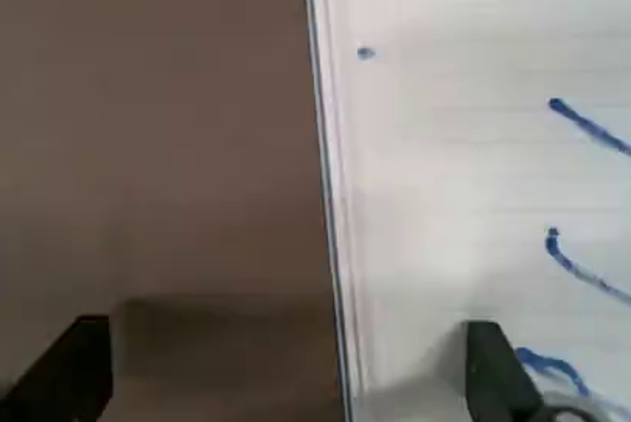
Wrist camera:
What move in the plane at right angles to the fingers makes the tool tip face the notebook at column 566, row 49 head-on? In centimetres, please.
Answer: 6.4 centimeters to the right / 7.1 centimeters up
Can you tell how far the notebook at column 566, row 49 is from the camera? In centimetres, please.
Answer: 13.6 centimeters
